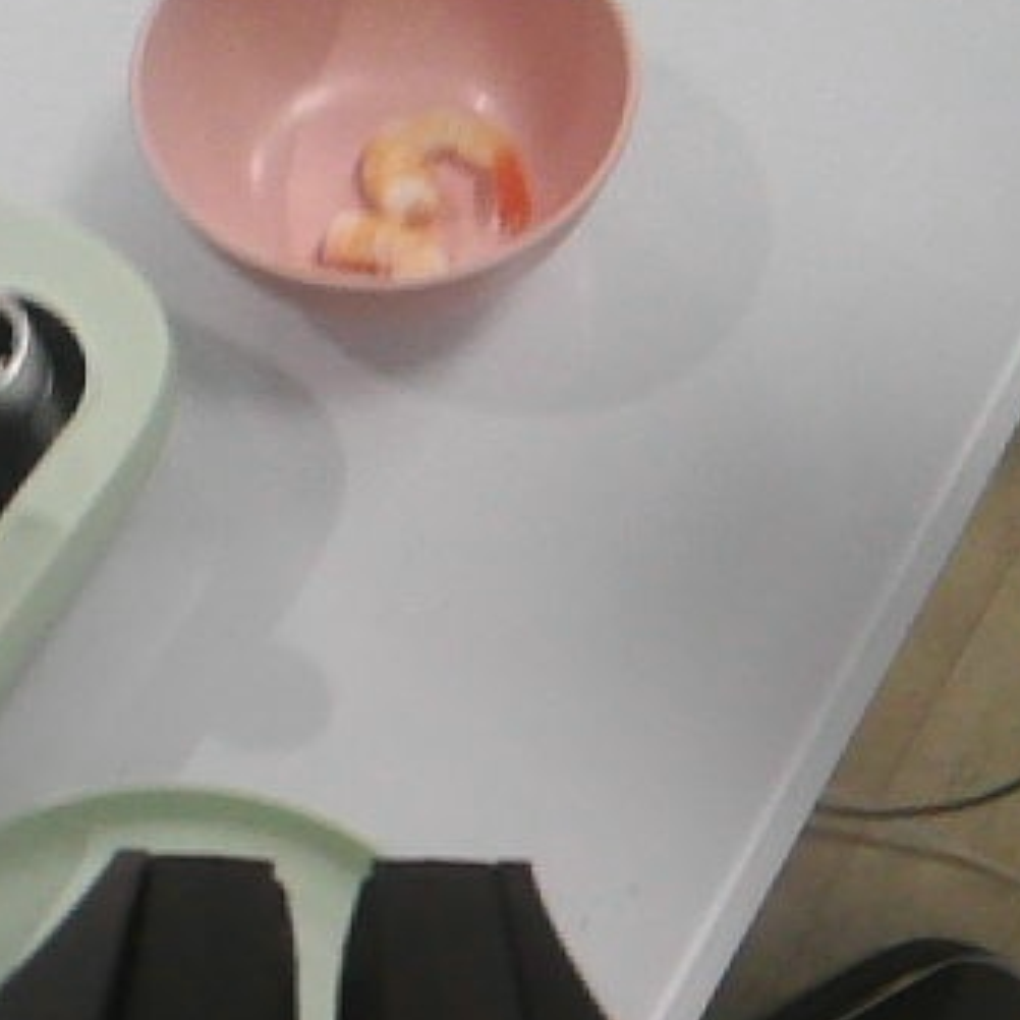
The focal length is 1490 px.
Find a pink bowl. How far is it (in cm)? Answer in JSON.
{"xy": [276, 59], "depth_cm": 44.1}
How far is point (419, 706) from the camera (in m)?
0.396
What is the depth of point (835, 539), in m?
0.406
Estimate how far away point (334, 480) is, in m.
0.421
